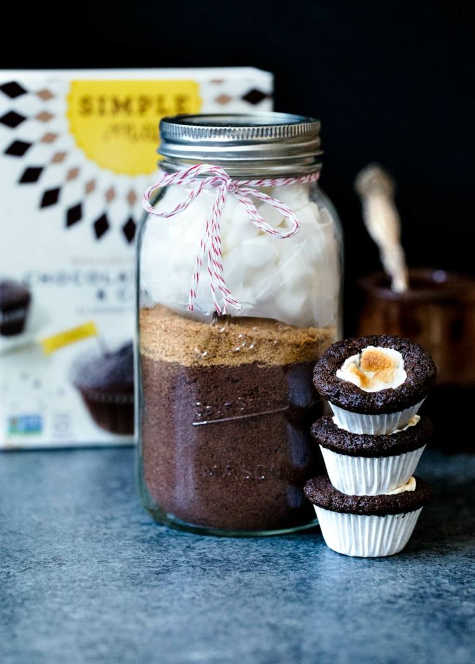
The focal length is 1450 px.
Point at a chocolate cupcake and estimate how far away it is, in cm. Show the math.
Position in the image: (368, 517)
Edge pixels: (317, 516), (417, 517)
Size in pixels = sqrt((417 - 317)^2 + (517 - 516)^2) = 100 px
Real size: about 4.2 cm
Depth = focal length * real size / size in pixels = 1450 * 4.2 / 100 = 60.9 cm
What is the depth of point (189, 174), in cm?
60.6
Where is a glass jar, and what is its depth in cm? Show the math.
Position in the image: (235, 342)
Edge pixels: (222, 531), (249, 116)
Size in pixels = sqrt((249 - 222)^2 + (531 - 116)^2) = 416 px
Real size: about 17.8 cm
Depth = focal length * real size / size in pixels = 1450 * 17.8 / 416 = 62.0 cm
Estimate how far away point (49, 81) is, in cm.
69.7
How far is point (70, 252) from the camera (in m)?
0.718
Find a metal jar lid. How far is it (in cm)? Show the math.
Position in the image: (242, 144)
Edge pixels: (161, 139), (320, 146)
Size in pixels = sqrt((320 - 161)^2 + (146 - 139)^2) = 159 px
Real size: about 6.7 cm
Depth = focal length * real size / size in pixels = 1450 * 6.7 / 159 = 61.1 cm
